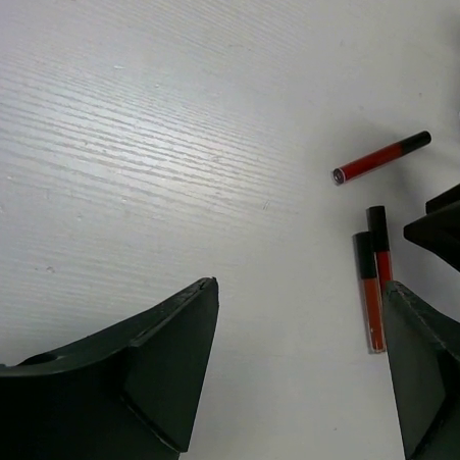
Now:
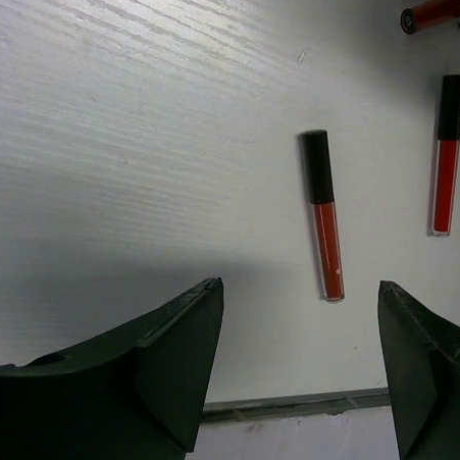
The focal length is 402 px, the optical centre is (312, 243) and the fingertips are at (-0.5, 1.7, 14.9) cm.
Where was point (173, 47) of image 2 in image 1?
[180, 209]
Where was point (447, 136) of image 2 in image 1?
[380, 248]
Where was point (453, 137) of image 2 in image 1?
[384, 248]
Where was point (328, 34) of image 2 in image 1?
[284, 190]
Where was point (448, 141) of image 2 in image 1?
[381, 252]
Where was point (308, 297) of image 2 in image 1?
[287, 381]
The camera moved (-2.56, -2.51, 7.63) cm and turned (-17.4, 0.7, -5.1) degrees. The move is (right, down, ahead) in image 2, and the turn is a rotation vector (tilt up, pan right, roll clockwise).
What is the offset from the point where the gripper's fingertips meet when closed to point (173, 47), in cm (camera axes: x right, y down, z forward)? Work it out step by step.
In image 1: (180, 209)
Lens distortion: small, but there's too little parallax to triangulate reliably
Depth ~ 17.1 cm
Right of the camera = (x - centre x) * depth / focal length = (173 - 312) * 17.1 / 402 = -5.9 cm
Down from the camera = (y - centre y) * depth / focal length = (47 - 243) * 17.1 / 402 = -8.3 cm
Offset = (right, down, depth) - fingertips = (-5.9, -8.3, 17.1) - (-0.5, 1.7, 14.9) = (-5.4, -10.0, 2.2) cm
Would the fingertips close on that exact spot? no
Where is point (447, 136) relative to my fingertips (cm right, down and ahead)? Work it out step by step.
In image 1: (380, 248)
Lens distortion: small
Without the rotation = (380, 248) rotated by (17.4, -0.7, 5.1) degrees = (383, 129)
Shift in x = 383 - 447 = -64 px
Pixels from centre = 383 - 312 = 71 px
Depth = (focal length * move right - pixels from centre * move ahead) / shift = (402 * (-2.56) - 71 * 7.63) / (-64) = (-1029.12 - 541.73) / (-64) = -1570.85 / (-64) = 24.5 cm
Right of the camera = (x - centre x) * depth / focal length = (447 - 312) * 24.5 / 402 = 8.2 cm
Down from the camera = (y - centre y) * depth / focal length = (136 - 243) * 24.5 / 402 = -6.5 cm
Offset = (right, down, depth) - fingertips = (8.2, -6.5, 24.5) - (-0.5, 1.7, 14.9) = (8.7, -8.2, 9.6) cm
Would the fingertips close on that exact spot? no
